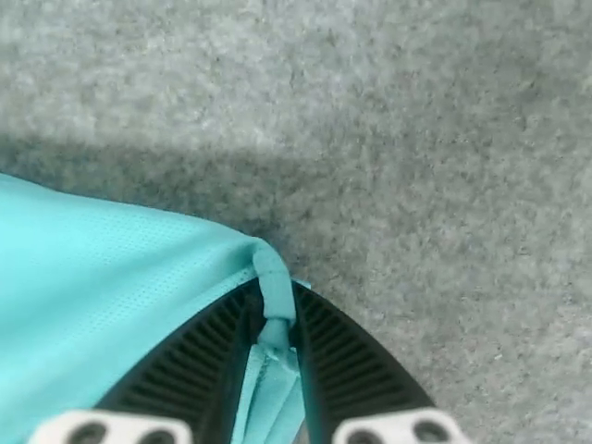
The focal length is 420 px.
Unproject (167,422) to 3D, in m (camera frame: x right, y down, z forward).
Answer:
(-0.024, 0.035, 0.074)

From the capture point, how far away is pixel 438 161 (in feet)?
0.498

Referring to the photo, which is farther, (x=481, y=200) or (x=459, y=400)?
(x=459, y=400)

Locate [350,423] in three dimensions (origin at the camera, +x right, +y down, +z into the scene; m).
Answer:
(0.008, 0.036, 0.075)

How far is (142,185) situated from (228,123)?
39 millimetres

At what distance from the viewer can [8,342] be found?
151 millimetres

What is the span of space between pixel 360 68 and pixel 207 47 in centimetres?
5.2

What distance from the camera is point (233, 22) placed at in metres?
0.138

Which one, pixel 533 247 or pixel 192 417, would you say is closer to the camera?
pixel 192 417

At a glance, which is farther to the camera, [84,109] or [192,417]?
[84,109]

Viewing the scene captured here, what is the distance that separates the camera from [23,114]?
14.5cm

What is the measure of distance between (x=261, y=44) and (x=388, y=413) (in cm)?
11.7

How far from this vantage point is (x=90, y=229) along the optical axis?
0.467ft

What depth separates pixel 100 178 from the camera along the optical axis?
151mm

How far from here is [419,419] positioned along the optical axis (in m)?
0.075

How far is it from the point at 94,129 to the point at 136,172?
20 millimetres

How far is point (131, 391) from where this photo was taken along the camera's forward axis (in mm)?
82

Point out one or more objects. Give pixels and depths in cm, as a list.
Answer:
- teal shirt (101, 277): 14.6 cm
